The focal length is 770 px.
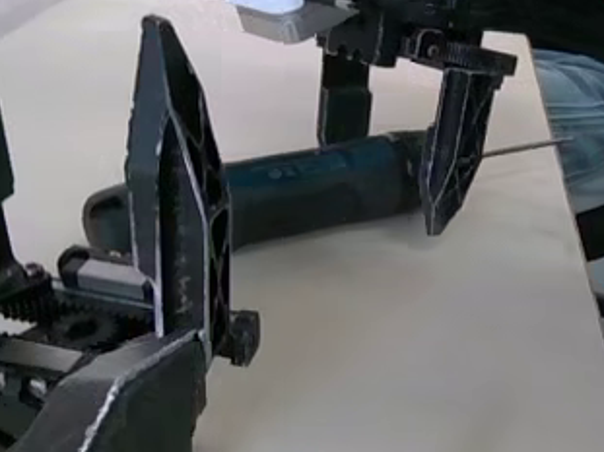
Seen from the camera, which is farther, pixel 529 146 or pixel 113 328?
pixel 529 146

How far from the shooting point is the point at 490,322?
0.995 feet

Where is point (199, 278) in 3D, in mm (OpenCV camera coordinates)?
(-23, 12, 176)

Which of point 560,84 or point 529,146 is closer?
point 529,146

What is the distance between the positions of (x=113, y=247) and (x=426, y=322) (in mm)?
129

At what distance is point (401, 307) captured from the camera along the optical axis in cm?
31.2

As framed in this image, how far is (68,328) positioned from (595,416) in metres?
0.174

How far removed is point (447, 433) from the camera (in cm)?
24.9

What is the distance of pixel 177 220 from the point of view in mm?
171

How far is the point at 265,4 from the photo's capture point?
0.296 m

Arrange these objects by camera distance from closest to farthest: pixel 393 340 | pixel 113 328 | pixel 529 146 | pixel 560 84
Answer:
1. pixel 113 328
2. pixel 393 340
3. pixel 529 146
4. pixel 560 84

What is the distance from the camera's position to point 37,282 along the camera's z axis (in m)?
0.212

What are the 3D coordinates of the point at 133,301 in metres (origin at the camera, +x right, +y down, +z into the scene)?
(-0.044, 0.020, 0.207)

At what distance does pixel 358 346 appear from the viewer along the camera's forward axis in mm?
290

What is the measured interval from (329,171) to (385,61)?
56mm

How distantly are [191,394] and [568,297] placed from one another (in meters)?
0.256

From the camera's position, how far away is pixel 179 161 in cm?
16.7

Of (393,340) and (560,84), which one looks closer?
(393,340)

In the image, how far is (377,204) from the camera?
1.197ft

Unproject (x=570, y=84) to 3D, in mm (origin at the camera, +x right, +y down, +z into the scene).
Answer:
(334, -179, 941)

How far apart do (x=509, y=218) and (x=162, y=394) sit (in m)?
0.318

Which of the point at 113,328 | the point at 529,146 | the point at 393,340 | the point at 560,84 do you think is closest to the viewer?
the point at 113,328

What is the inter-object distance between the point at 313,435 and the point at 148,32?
142mm
